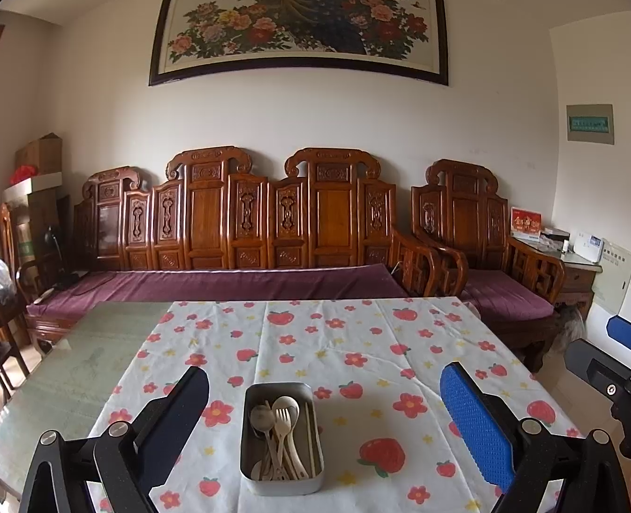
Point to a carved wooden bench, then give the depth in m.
x=254, y=229, 1.541 m
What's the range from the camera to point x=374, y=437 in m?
0.428
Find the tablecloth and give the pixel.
x=373, y=342
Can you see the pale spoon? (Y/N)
Y
